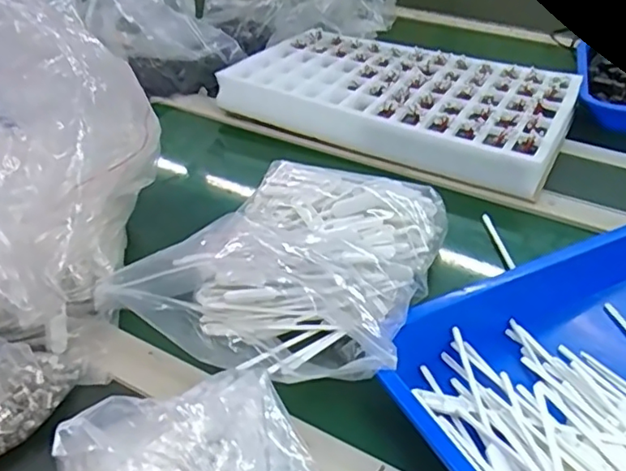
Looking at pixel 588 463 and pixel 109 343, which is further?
pixel 109 343

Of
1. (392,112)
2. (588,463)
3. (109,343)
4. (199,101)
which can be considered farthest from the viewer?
(199,101)

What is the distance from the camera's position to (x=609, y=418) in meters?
0.42

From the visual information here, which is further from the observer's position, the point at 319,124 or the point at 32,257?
the point at 319,124

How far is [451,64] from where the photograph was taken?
0.85 meters

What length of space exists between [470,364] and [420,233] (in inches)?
4.64

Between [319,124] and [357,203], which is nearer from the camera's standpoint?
[357,203]

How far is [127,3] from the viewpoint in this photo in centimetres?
85.7

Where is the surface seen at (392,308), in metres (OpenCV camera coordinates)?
(0.063, 0.058, 0.483)

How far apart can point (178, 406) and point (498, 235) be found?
419mm

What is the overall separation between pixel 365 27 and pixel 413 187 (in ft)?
1.42

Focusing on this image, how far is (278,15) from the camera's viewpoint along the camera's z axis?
36.75 inches

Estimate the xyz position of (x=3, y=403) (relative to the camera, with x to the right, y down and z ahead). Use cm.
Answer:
(-21.4, 11.6, 41.6)

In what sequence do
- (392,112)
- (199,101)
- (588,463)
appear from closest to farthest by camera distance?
(588,463)
(392,112)
(199,101)

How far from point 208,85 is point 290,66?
11.7cm

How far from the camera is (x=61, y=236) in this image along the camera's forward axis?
40.1 cm

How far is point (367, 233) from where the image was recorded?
514mm

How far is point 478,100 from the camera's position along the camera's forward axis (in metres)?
0.75

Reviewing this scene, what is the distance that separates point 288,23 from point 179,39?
0.17 metres

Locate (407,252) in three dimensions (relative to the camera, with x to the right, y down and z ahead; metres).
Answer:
(0.078, 0.014, 0.499)

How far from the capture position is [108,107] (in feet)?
1.38

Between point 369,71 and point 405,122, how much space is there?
0.14 meters

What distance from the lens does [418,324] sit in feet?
1.54
